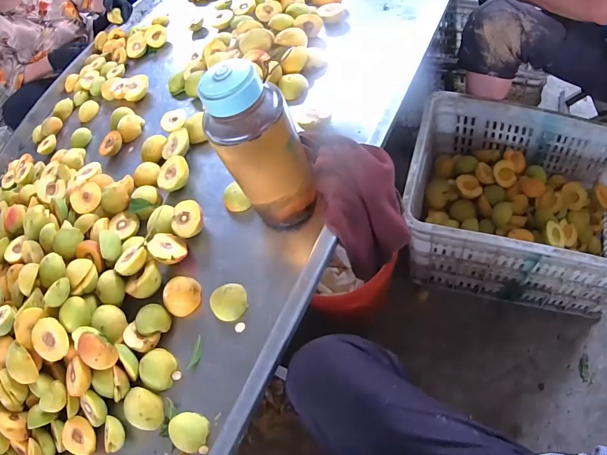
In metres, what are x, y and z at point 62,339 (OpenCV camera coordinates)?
(-0.353, 0.159, 0.465)

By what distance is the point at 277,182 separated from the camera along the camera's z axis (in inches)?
18.28

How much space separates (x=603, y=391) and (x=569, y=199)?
468 mm

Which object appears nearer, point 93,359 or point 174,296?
point 93,359

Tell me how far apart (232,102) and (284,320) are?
0.25 metres

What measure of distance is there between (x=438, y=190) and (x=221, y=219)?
0.51 m

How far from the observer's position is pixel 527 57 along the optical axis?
0.63 m

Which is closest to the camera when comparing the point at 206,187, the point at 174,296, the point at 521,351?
the point at 174,296

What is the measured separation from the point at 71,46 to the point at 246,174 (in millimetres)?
1151

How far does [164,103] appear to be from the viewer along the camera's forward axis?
31.52 inches

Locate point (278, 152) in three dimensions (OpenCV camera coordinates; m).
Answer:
(-0.028, -0.085, 0.432)

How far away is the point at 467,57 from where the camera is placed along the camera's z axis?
683mm

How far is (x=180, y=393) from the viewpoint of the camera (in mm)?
472

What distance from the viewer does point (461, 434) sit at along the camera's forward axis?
1.092ft

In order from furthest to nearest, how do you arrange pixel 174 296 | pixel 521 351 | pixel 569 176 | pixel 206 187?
1. pixel 569 176
2. pixel 521 351
3. pixel 206 187
4. pixel 174 296

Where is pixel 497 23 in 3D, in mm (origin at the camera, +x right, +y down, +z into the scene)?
(361, -393, 592)

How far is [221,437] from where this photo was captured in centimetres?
38.3

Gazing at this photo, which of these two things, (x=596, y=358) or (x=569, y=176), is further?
(x=569, y=176)

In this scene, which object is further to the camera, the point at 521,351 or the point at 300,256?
the point at 521,351

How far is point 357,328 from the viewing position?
81.9 cm

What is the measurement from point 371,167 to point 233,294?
0.802 feet

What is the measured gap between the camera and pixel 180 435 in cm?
42.2

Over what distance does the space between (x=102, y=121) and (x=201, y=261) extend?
1.897 ft
